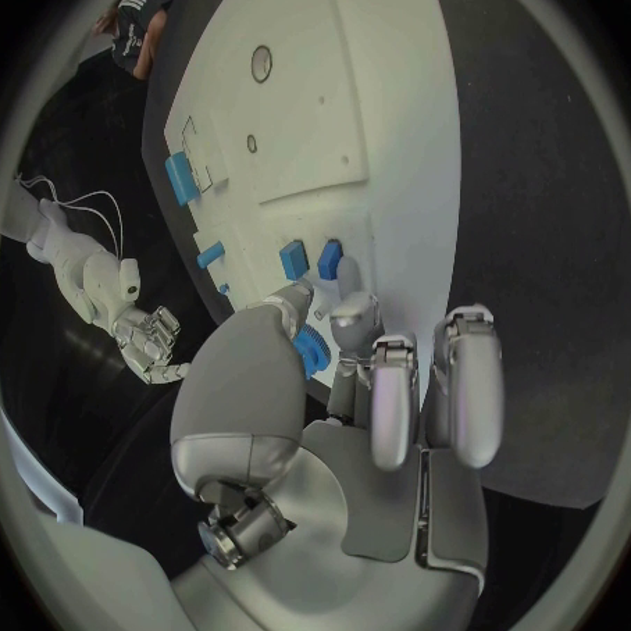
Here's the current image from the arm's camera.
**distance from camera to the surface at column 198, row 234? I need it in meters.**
Its depth is about 0.295 meters.

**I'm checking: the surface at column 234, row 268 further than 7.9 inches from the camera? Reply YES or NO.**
YES

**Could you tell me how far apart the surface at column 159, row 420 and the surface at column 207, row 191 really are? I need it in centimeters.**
Around 97.3 centimeters.

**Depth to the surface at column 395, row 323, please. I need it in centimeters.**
15.4 centimeters.

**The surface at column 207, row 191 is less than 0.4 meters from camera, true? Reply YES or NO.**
YES

